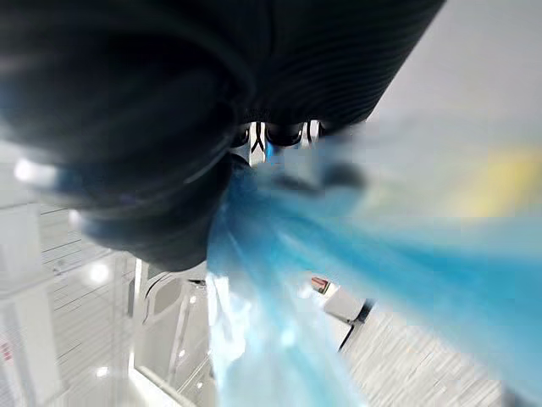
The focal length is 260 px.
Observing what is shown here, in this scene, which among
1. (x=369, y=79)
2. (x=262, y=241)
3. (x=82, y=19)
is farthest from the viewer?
(x=262, y=241)

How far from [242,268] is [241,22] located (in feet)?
0.317

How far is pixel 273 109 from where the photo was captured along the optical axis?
0.063 meters

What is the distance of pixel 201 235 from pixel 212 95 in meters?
0.048

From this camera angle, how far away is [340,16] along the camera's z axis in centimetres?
4.3

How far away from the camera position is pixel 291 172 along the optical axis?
11.9 centimetres

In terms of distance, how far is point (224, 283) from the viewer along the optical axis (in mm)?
125

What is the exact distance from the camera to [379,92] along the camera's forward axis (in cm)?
6.6

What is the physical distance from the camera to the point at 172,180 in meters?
0.052

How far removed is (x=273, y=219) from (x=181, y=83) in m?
0.079

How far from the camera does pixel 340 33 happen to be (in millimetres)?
46

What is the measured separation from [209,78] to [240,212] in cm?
6.8

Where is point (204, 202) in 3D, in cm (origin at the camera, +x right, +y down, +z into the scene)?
(-1.6, -0.3, 7.1)

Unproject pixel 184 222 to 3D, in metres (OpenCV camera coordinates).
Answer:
(-0.022, 0.002, 0.072)

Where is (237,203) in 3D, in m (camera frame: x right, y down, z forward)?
(-0.011, -0.005, 0.108)

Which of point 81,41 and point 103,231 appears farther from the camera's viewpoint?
point 103,231

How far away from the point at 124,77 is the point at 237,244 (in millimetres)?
80

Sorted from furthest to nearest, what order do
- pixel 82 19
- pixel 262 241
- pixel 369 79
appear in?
pixel 262 241
pixel 369 79
pixel 82 19

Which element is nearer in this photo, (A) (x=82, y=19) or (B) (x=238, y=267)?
(A) (x=82, y=19)

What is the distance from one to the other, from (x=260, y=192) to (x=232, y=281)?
0.150ft

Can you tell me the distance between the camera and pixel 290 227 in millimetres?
120

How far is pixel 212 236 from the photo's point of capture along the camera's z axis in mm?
106
